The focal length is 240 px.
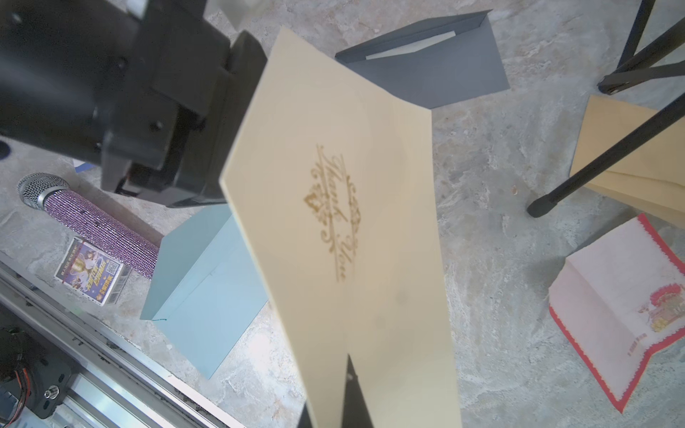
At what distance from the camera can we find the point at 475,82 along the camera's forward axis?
338mm

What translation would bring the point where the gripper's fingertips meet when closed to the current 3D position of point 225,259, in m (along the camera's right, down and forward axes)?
(-0.149, -0.008, 0.240)

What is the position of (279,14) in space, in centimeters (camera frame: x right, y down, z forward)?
(-8.5, -31.9, 38.6)

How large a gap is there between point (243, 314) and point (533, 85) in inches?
19.31

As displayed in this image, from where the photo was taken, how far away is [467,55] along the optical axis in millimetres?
345

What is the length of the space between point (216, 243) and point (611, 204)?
1.691ft

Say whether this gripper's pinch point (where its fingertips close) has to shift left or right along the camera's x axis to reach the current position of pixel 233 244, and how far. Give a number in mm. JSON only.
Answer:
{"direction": "left", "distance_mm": 138}

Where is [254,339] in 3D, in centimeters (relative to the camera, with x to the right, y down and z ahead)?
(-10.2, 13.8, 31.6)

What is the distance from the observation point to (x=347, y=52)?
0.35m

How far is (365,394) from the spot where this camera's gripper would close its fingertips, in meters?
0.01

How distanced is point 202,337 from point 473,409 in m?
0.35

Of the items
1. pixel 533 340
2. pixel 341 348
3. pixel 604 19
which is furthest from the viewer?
pixel 604 19

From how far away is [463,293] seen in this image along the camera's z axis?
0.984 ft

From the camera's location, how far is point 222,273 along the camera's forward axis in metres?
0.33

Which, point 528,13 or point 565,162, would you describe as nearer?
point 565,162

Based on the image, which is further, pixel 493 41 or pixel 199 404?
pixel 493 41

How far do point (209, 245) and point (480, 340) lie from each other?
1.221 ft

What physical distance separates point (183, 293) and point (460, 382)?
374 mm

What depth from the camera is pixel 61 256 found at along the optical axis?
361 mm

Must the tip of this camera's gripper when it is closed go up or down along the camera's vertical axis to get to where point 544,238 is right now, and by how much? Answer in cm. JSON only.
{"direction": "up", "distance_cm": 3.7}

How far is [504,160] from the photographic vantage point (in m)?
0.32

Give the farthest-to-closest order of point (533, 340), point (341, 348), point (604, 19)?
1. point (604, 19)
2. point (533, 340)
3. point (341, 348)

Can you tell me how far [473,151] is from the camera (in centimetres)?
32.5

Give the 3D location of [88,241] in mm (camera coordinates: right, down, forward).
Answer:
(-346, 19, 341)

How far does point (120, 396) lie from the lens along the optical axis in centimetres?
32.2

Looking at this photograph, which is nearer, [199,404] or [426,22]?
[199,404]

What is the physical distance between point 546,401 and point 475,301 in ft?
0.41
